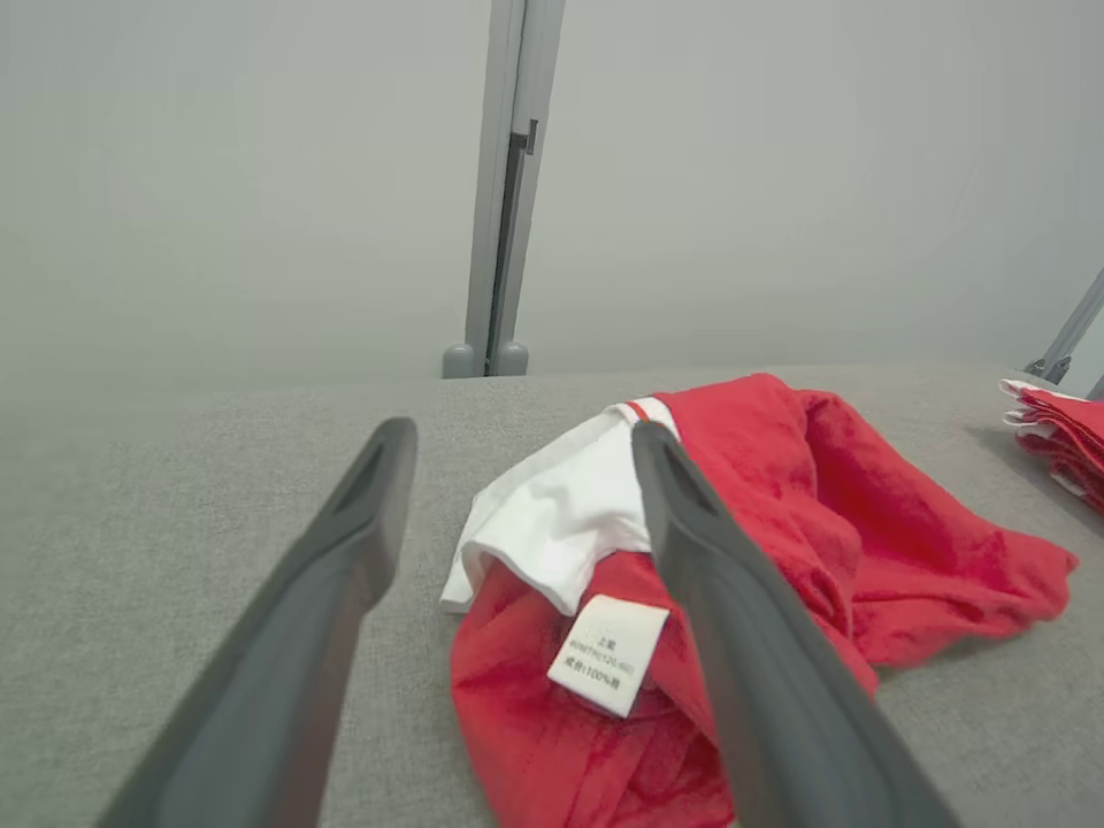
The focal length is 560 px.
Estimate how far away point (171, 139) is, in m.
0.497
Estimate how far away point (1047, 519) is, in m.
0.344
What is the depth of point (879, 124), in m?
0.673
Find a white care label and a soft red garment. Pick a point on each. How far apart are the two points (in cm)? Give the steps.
White care label: at (602, 662), depth: about 16.0 cm
Soft red garment: at (907, 573), depth: about 25.0 cm
Offset across the image: about 14.8 cm
Depth offset = 25.0 - 16.0 = 9.0 cm
Distance = sqrt(offset across the image^2 + depth offset^2) = sqrt(14.8^2 + 9.0^2) = 17.3 cm
